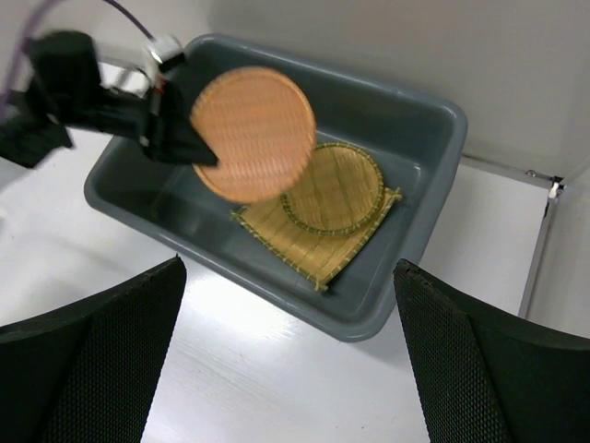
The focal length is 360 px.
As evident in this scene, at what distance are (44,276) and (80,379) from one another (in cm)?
75.8

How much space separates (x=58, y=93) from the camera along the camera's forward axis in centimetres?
42.0

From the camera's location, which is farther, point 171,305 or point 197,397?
point 197,397

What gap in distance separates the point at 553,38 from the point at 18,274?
94.5cm

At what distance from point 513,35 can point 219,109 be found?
37.9 centimetres

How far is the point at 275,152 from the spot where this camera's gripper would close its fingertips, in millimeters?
352

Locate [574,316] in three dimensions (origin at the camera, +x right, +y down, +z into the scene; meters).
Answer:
(0.330, 0.118, 0.434)

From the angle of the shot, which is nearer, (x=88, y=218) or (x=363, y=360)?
(x=363, y=360)

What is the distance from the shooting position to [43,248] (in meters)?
0.71

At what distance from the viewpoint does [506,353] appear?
0.07m

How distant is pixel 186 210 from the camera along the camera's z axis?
0.69 m

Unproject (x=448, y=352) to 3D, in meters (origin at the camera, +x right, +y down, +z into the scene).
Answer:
(0.037, 0.034, 0.092)

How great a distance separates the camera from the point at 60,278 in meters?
0.68

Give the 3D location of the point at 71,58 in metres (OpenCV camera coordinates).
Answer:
(-0.260, -0.180, 0.401)

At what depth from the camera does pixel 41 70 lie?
0.40 metres

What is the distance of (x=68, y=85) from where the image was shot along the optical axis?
0.42m

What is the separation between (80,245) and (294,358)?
472 mm

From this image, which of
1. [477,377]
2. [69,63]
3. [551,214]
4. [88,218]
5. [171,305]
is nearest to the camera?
[477,377]

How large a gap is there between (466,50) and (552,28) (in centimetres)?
9.7

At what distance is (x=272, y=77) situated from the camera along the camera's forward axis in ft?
1.58

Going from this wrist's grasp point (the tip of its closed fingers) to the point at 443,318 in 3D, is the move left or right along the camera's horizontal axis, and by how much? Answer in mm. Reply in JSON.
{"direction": "right", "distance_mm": 43}

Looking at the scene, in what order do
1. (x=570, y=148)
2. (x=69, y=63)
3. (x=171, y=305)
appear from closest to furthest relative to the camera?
(x=171, y=305) < (x=69, y=63) < (x=570, y=148)

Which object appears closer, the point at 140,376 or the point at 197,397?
the point at 140,376

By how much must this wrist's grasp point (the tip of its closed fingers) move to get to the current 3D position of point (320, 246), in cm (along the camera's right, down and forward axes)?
(3.5, 2.8, 46.2)

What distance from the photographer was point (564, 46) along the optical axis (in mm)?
413

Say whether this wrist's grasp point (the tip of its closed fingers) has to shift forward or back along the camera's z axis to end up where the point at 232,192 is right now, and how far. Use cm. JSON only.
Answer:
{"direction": "forward", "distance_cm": 34.2}

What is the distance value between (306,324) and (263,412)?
0.473ft
